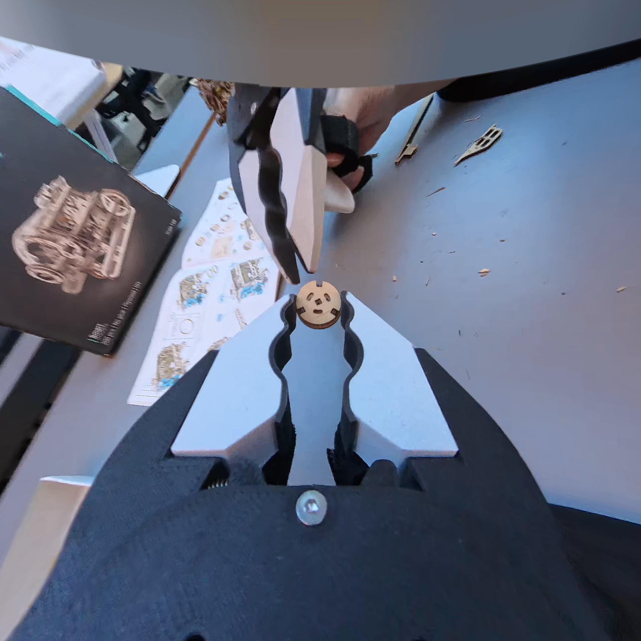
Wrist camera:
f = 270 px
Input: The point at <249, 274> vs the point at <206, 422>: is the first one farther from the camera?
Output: Yes.
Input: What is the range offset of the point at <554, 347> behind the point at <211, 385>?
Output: 6.7 centimeters.
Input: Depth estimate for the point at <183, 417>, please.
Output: 7.1 centimeters.
